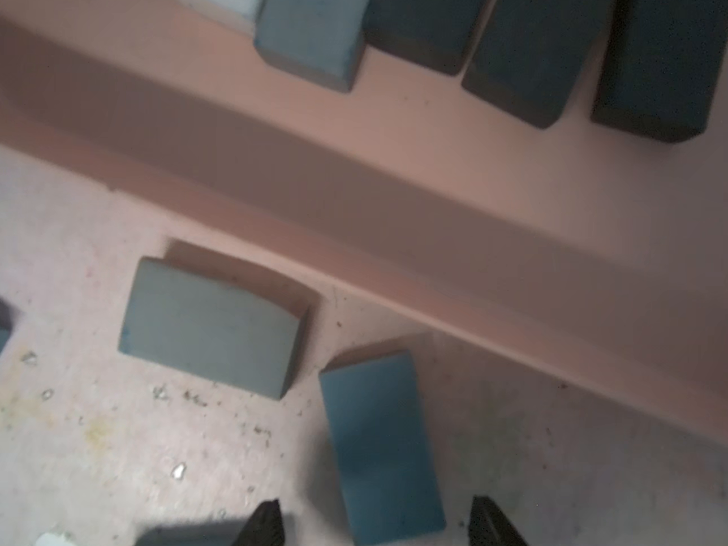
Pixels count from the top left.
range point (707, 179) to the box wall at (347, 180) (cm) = 10
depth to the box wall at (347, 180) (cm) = 11
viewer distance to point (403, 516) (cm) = 10
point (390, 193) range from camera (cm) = 11
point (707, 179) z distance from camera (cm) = 10
